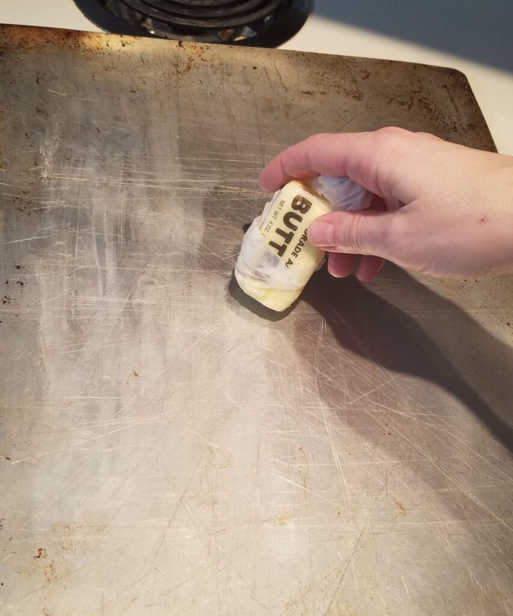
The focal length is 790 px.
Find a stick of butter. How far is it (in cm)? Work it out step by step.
Pixel: (287, 239)
Endpoints: (249, 296), (337, 177)
Size in the image = √((337 − 249)² + (296 − 177)²) = 148 px
Physical size ≈ 8.5 cm
Distance from the camera = focal length × physical size ÷ size in the image = 790 × 8.5 ÷ 148 = 45.4 cm
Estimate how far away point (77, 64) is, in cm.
53.7
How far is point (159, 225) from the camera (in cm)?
50.6
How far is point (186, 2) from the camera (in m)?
0.56
